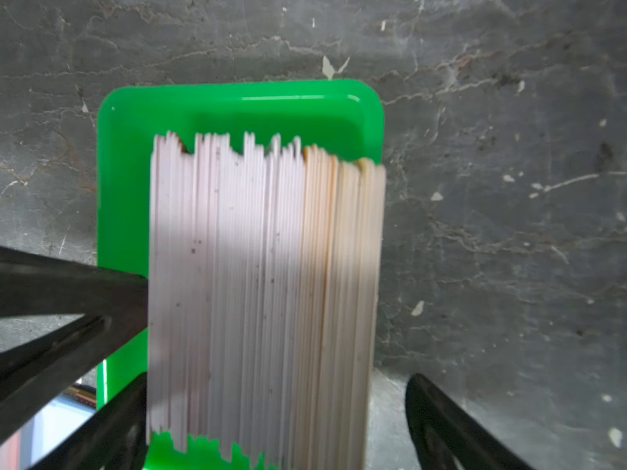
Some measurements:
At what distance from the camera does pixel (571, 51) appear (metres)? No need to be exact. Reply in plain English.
The distance from the camera to pixel (571, 51) is 0.11 m.
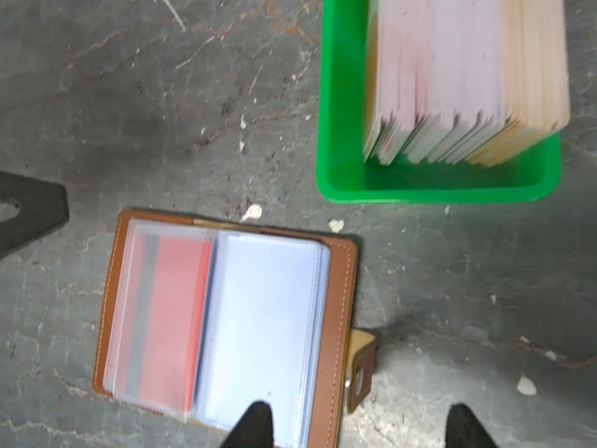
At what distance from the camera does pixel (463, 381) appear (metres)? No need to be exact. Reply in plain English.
The distance from the camera to pixel (463, 381) is 0.17 m.
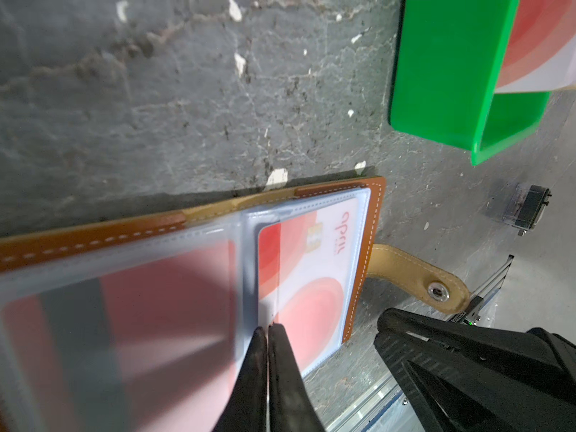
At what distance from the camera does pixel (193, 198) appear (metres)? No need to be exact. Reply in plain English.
The distance from the camera to pixel (193, 198) is 0.07 m.
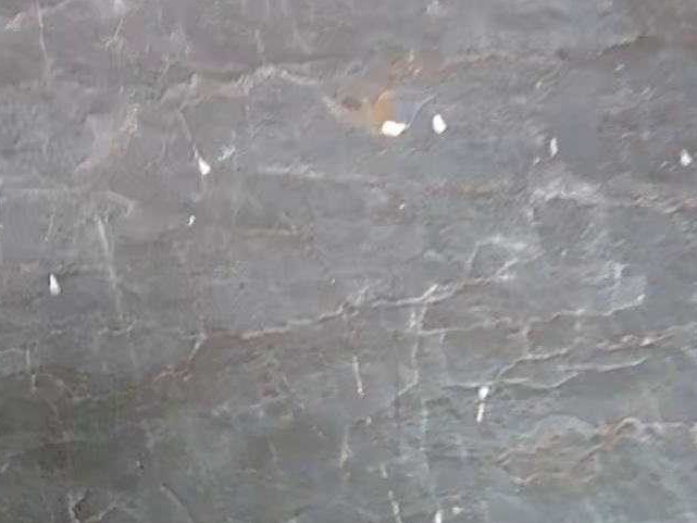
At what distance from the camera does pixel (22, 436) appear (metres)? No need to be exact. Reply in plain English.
The distance from the camera to pixel (22, 436) is 0.15 m.
